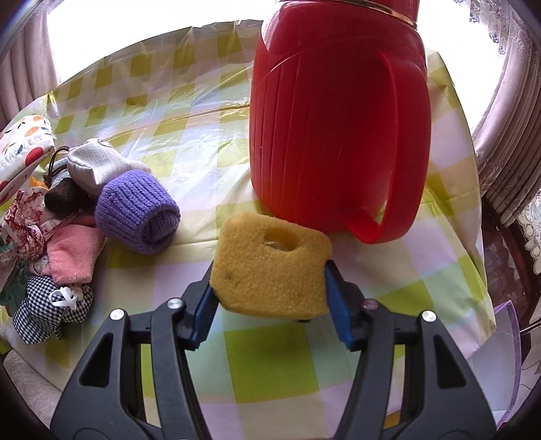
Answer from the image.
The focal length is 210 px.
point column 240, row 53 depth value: 353 millimetres
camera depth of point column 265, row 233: 113 millimetres
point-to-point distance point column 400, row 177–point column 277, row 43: 94 millimetres
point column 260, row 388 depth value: 100 millimetres
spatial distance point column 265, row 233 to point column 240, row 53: 431 millimetres
